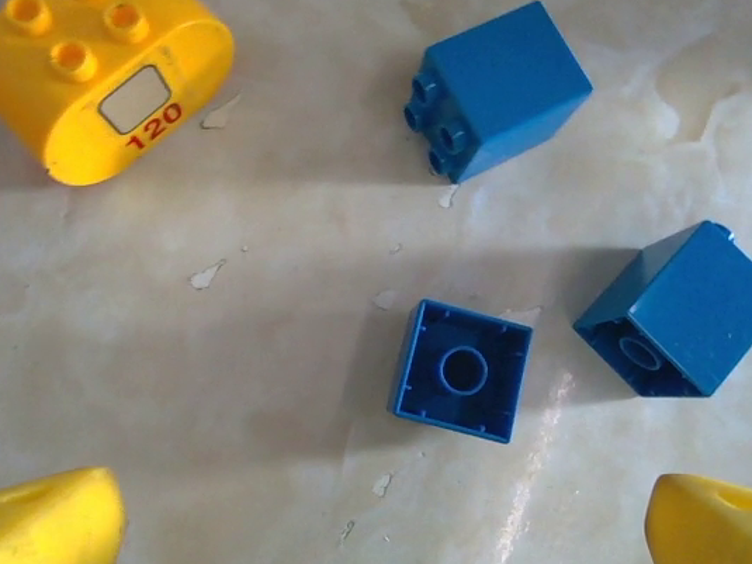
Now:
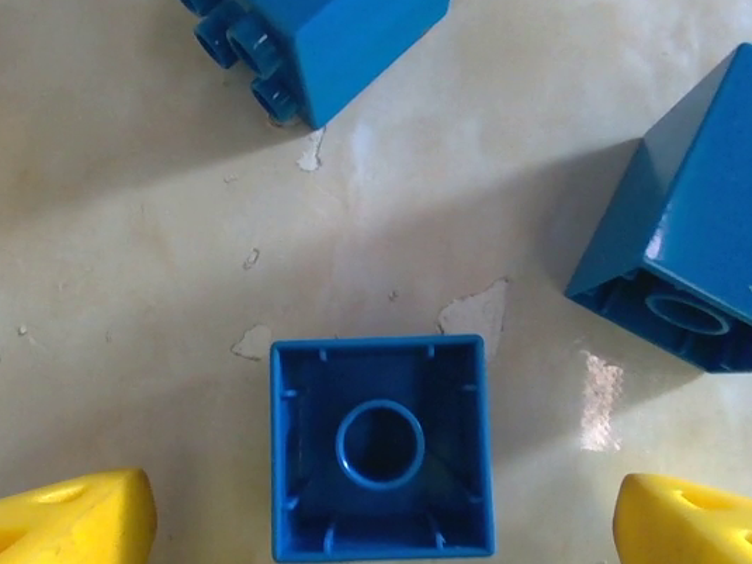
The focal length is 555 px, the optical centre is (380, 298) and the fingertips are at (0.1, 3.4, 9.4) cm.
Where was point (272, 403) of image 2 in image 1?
[414, 329]
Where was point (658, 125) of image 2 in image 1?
[652, 246]
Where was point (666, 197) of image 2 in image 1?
[647, 285]
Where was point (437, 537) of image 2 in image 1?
[481, 427]
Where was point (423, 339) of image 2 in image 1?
[501, 321]
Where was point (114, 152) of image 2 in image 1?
[328, 158]
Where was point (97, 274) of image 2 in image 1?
[299, 229]
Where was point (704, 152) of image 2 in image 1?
[672, 269]
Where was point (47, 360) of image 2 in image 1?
[255, 271]
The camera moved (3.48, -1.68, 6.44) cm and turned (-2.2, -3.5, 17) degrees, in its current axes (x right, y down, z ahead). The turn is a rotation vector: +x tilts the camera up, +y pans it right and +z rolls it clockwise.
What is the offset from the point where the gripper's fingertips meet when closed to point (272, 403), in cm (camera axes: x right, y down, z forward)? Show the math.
Same point in image 1: (414, 329)
Lens distortion: small
With the camera's turn undone = (414, 329) rotated by (2.2, 3.5, -17) degrees = (452, 292)
Disparity in x = 452 - 272 = 180 px
Pixels from centre = 452 - 380 = 72 px
Depth = (focal length * move right - pixels from centre * move ahead) / disparity = (555 * 3.48 - 72 * 6.44) / 180 = (1931.4 - 463.68) / 180 = 1467.72 / 180 = 8.2 cm
Right of the camera = (x - centre x) * depth / focal length = (272 - 380) * 8.2 / 555 = -1.6 cm
Down from the camera = (y - centre y) * depth / focal length = (403 - 298) * 8.2 / 555 = 1.6 cm
From the fingertips = (right, down, depth) - fingertips = (-1.6, 1.6, 8.2) - (0.1, 3.4, 9.4) = (-1.7, -1.8, -1.2) cm
Between the fingers? no
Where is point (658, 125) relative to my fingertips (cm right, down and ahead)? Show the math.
Same point in image 1: (652, 246)
Lens distortion: small, but the shift is too small to rely on once the turn is undone
Depth by eye ≈ 10.3 cm
Right of the camera = (x - centre x) * depth / focal length = (658 - 380) * 10.3 / 555 = 5.2 cm
Down from the camera = (y - centre y) * depth / focal length = (125 - 298) * 10.3 / 555 = -3.2 cm
From the fingertips = (right, down, depth) - fingertips = (5.2, -3.2, 10.3) - (0.1, 3.4, 9.4) = (5.1, -6.6, 0.9) cm
Between the fingers? no
